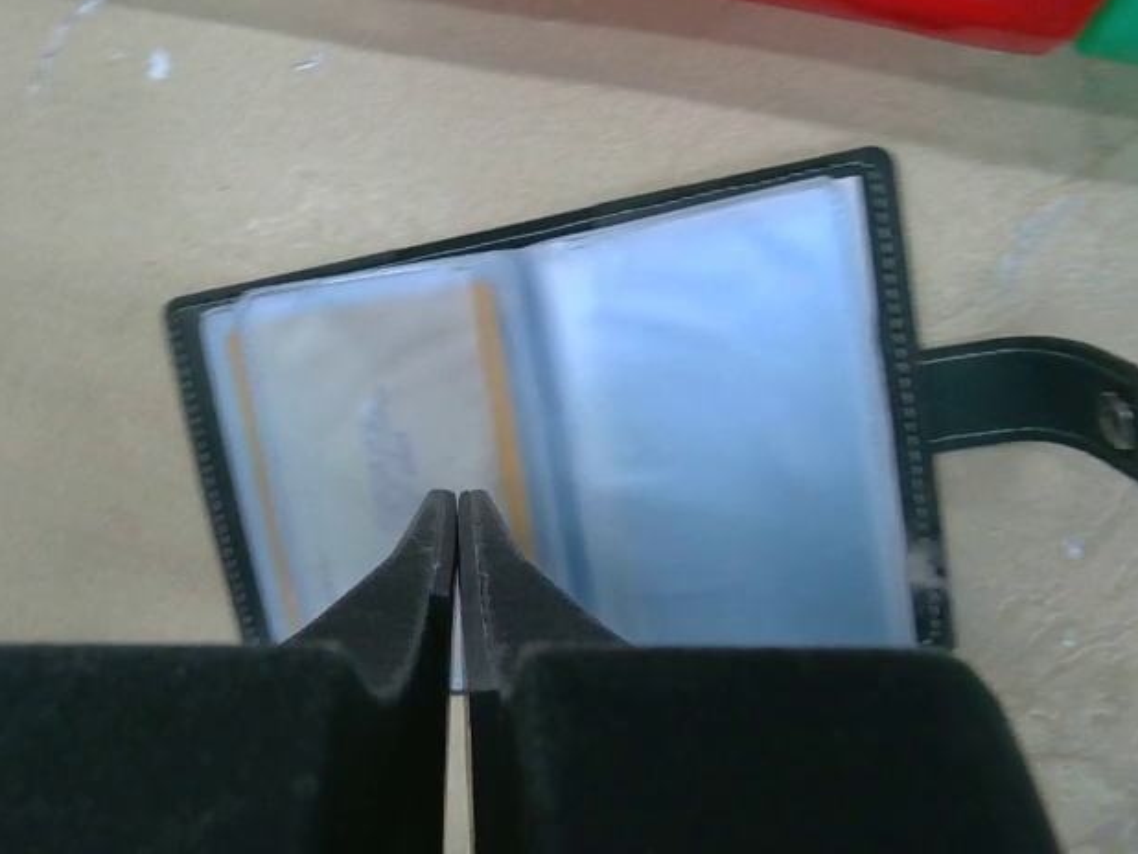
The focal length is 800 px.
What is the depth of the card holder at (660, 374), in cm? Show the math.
Actual size: about 19.6 cm
Opposite edges: (218, 542), (1109, 355)
Size in pixels = sqrt((1109 - 218)^2 + (542 - 355)^2) = 910 px
Depth = focal length * actual size / size in pixels = 800 * 19.6 / 910 = 17.2 cm
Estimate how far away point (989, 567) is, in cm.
16.4
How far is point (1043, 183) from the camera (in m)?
0.152
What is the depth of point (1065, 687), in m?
0.165
